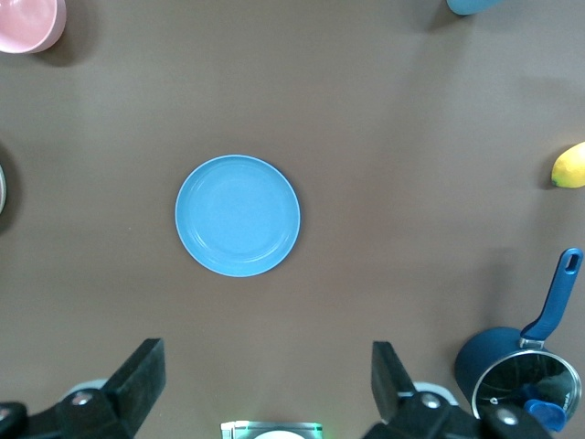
the point at 545,389 observed depth	57 cm
the point at 320,348 distance to camera	65 cm
the point at 342,355 behind the point at 186,75 (depth)	11 cm
lens-to-point at 502,20 distance	52 cm
camera depth of the point at 132,28	53 cm
the point at 248,193 depth estimate	58 cm
